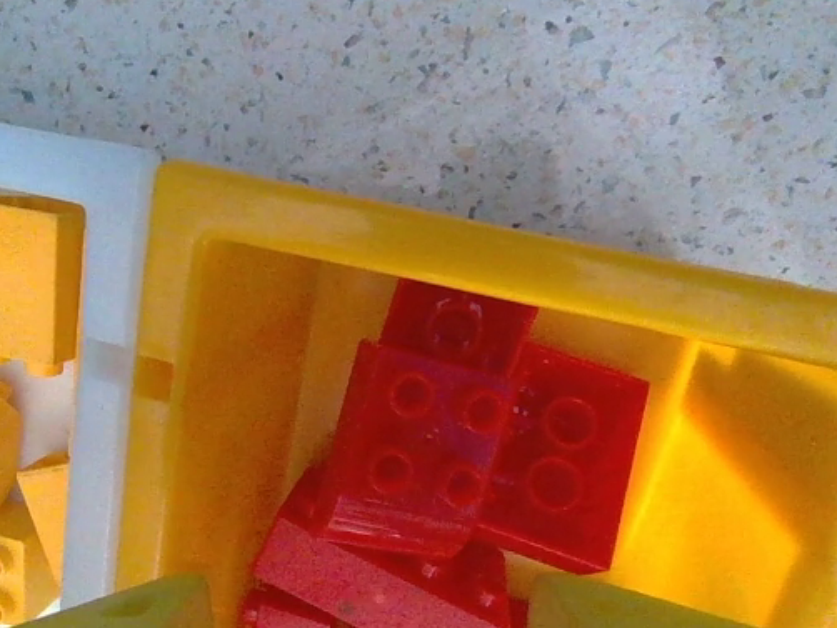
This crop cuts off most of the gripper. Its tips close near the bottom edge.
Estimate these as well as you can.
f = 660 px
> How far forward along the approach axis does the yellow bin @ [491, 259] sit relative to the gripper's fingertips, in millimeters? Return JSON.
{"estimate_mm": 22}
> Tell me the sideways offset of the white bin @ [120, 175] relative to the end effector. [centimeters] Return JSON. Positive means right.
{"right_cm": -3.9}
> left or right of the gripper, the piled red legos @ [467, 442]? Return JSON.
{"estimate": "right"}
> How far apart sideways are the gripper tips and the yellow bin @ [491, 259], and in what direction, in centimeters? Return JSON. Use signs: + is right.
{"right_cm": 1.7}
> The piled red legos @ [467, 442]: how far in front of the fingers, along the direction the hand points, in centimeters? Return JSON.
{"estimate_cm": 4.6}
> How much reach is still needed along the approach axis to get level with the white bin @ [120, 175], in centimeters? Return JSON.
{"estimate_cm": 3.5}
